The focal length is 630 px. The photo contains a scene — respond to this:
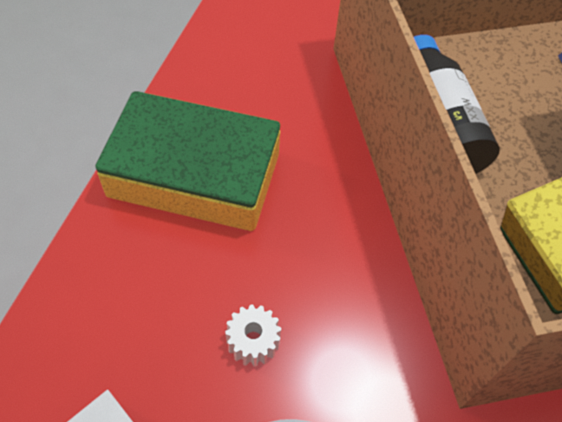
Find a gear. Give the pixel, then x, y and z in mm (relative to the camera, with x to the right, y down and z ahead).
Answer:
(251,325), at (-18, 69, 385)

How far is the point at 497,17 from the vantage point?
530mm

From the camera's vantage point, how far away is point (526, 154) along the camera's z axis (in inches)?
18.56

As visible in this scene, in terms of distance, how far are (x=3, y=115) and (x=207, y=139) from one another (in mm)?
1118

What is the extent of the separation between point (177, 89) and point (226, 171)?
0.119 m

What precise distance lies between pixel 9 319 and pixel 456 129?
0.313 meters

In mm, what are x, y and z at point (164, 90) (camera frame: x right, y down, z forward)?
(-92, -95, 497)

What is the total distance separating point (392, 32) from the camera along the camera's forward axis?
15.15 inches

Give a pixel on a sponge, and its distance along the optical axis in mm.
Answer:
(190, 160), 417 mm

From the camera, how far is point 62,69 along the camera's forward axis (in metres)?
1.456

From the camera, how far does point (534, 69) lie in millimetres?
518

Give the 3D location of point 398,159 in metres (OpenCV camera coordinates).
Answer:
(0.076, -0.033, 0.411)

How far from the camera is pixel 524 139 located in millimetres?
479

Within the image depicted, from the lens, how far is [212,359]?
0.385 metres

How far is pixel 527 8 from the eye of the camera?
20.79 inches
